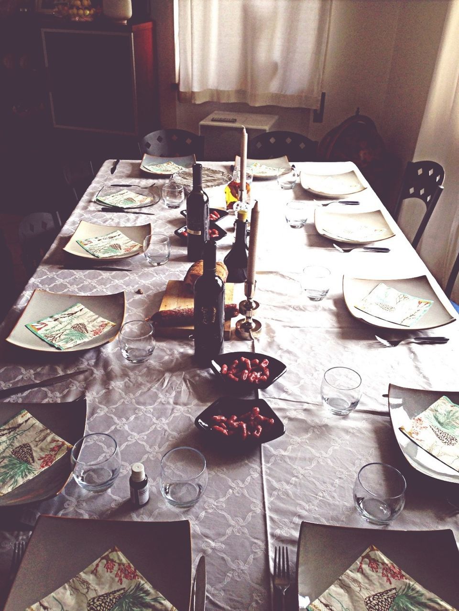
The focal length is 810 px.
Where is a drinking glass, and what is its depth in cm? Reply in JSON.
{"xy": [379, 493], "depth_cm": 150.4}
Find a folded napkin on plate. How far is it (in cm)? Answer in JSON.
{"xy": [70, 327], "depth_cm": 189.2}
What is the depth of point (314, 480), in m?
1.54
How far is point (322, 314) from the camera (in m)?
1.99
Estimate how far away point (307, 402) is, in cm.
170.8
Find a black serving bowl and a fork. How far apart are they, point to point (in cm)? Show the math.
Black serving bowl: at (238, 411), depth ~ 164.2 cm
Fork: at (409, 340), depth ~ 189.3 cm
Difference across the image ~ 42.3 cm
Depth difference = 189.3 - 164.2 = 25.1 cm
Distance = sqrt(difference across the image**2 + depth difference**2) = sqrt(42.3**2 + 25.1**2) = 49.2 cm
